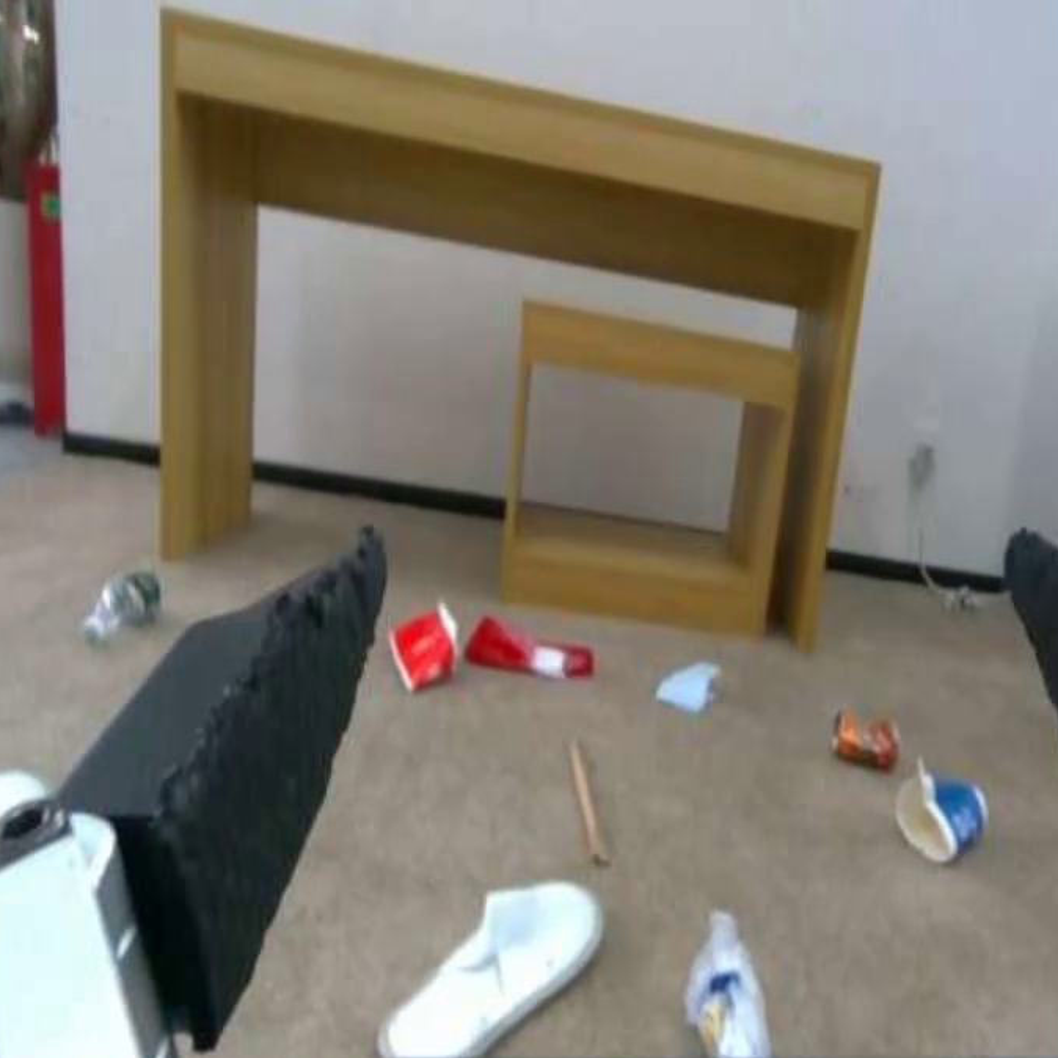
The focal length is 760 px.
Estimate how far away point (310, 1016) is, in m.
0.657
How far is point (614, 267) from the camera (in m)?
1.780
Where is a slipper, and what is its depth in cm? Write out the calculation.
Position in the image: (536, 939)
Opposite edges: (458, 948), (525, 1016)
Apparent size = sqrt((525 - 458)^2 + (1016 - 948)^2) = 95 px
Real size: about 8.7 cm
Distance = focal length * real size / apparent size = 760 * 8.7 / 95 = 69.6 cm
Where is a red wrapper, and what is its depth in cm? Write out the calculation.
Position in the image: (498, 645)
Opposite edges: (471, 637), (590, 674)
Apparent size = sqrt((590 - 471)^2 + (674 - 637)^2) = 125 px
Real size: about 20.8 cm
Distance = focal length * real size / apparent size = 760 * 20.8 / 125 = 126.5 cm
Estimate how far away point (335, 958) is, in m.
0.715
